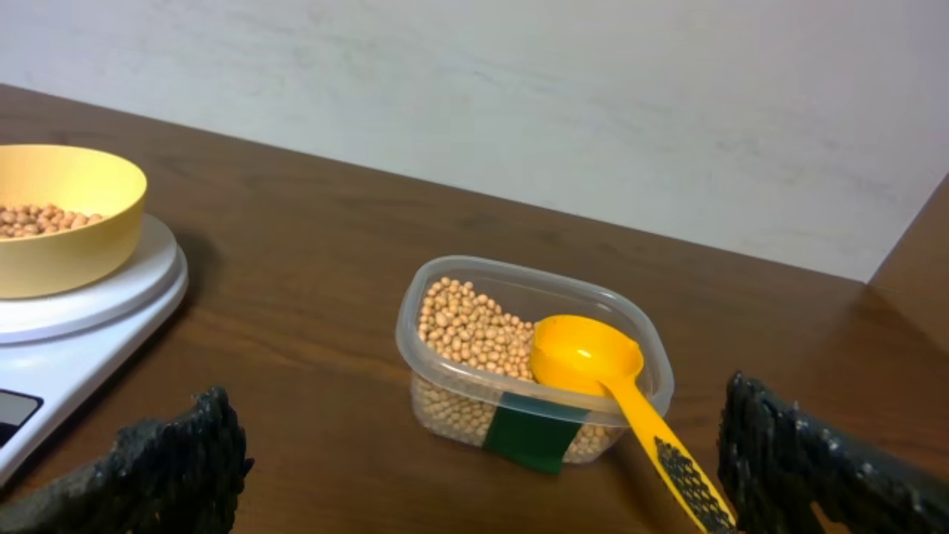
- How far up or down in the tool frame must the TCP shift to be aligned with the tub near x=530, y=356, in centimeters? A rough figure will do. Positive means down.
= 11
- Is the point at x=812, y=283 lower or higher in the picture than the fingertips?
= higher
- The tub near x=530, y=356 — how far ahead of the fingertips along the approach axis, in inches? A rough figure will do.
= 7
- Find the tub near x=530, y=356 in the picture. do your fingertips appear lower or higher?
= lower
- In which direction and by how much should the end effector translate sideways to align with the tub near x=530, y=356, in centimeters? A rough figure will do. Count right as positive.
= 4
